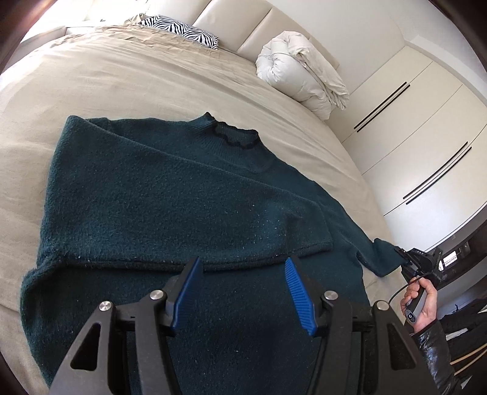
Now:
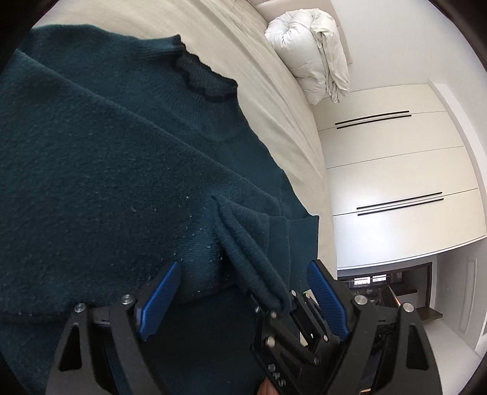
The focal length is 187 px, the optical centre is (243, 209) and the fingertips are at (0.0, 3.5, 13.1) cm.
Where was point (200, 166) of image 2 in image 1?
[255, 187]
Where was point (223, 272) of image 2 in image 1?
[290, 242]
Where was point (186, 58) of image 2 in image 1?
[219, 125]
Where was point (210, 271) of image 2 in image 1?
[281, 242]
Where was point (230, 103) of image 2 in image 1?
[258, 146]
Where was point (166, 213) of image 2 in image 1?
[244, 214]
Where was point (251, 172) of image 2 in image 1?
[289, 187]
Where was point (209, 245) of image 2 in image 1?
[275, 227]
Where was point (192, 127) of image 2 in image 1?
[241, 167]
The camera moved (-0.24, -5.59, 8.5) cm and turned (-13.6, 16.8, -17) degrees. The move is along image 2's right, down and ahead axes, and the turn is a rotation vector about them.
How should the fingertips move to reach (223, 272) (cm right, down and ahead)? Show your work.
Same point in image 1: (290, 242)
Lens distortion: small
Without the rotation = (290, 242) rotated by (13.6, -16.8, 17) degrees = (230, 201)
Shift in y = 201 - 272 = -71 px
Pixels from centre = 201 - 209 = -8 px
Depth = (focal length * move down - pixels from centre * move ahead) / shift = (187 * (-5.59) - (-8) * 8.5) / (-71) = (-1045.33 - (-68)) / (-71) = -977.33 / (-71) = 13.8 cm
Right of the camera ≈ -1.5 cm
Down from the camera ≈ 4.9 cm
Offset = (right, down, depth) - fingertips = (-1.5, 4.9, 13.8) - (0.0, 3.5, 13.1) = (-1.5, 1.4, 0.7) cm
Would the fingertips close on that exact spot? maybe
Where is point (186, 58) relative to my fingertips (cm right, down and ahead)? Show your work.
Same point in image 1: (219, 125)
Lens distortion: too large to triangulate
Estimated depth ≈ 13.0 cm
Right of the camera ≈ -5.5 cm
Down from the camera ≈ -14.7 cm
Offset = (right, down, depth) - fingertips = (-5.5, -14.7, 13.0) - (0.0, 3.5, 13.1) = (-5.5, -18.2, -0.1) cm
Would the fingertips close on that exact spot? no
